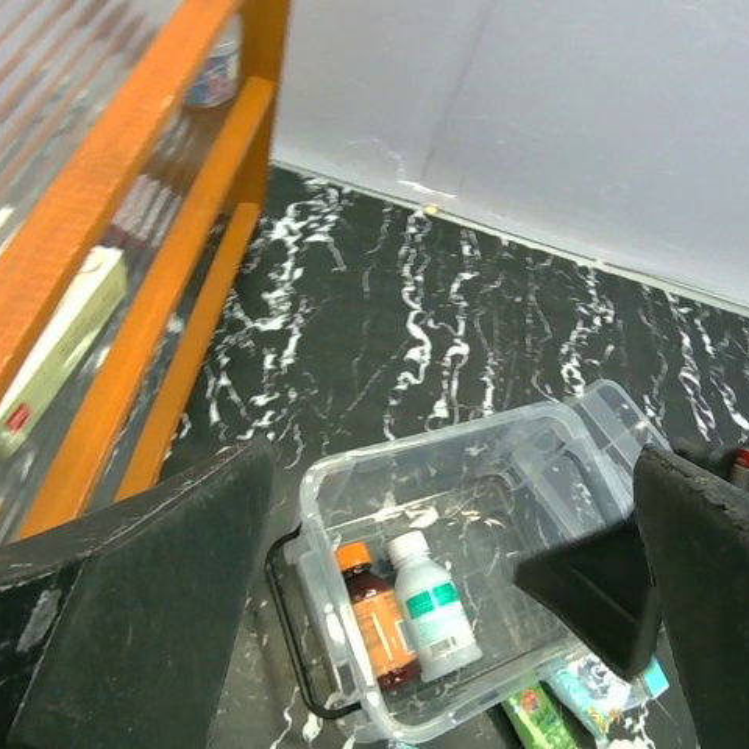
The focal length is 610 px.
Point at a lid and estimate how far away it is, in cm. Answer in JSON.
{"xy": [409, 545], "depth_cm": 44.8}
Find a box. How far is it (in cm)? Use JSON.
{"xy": [97, 289], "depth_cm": 30.4}
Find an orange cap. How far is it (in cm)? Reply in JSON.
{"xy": [350, 554], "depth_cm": 43.2}
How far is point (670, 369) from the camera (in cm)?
70.3
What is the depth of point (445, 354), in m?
0.601
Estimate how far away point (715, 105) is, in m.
0.618
